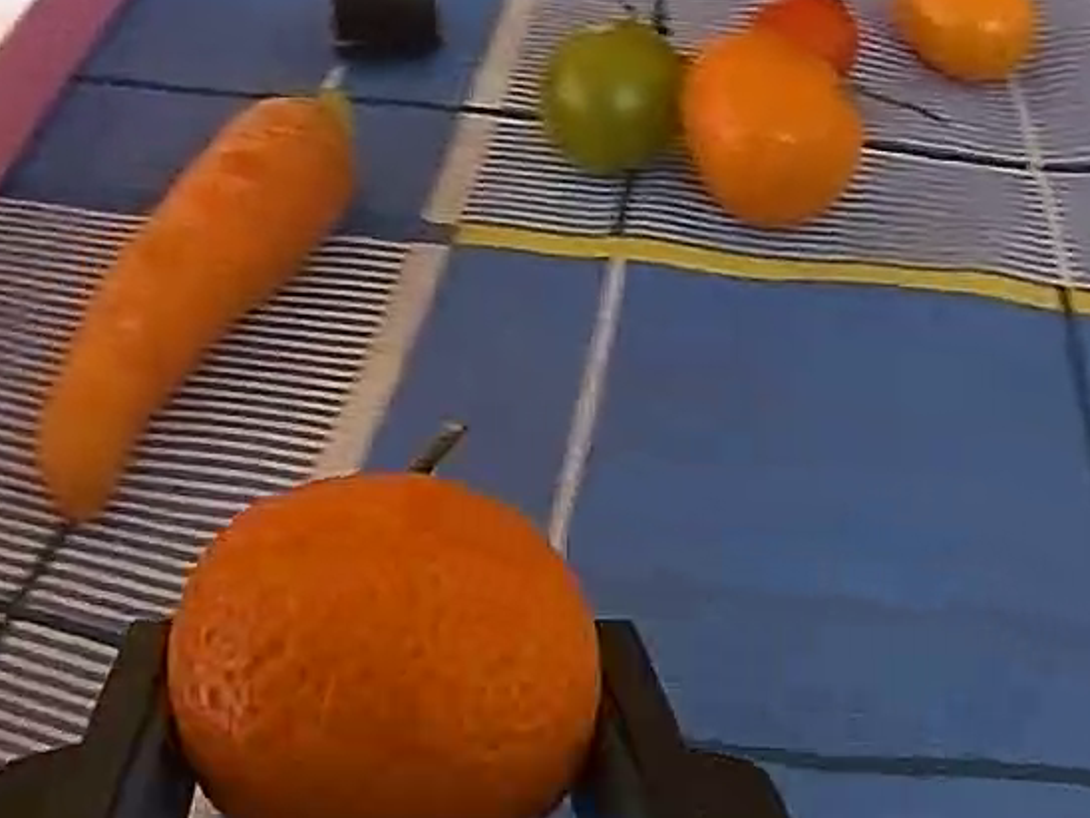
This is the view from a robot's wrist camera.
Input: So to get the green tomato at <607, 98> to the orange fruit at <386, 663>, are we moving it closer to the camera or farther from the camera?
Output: closer
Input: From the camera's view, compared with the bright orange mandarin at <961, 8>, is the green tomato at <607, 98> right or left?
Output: left
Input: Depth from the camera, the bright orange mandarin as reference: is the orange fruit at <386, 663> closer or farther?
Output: closer
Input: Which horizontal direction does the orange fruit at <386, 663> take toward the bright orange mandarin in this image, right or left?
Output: right
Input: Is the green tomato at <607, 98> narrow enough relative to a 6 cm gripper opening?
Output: yes
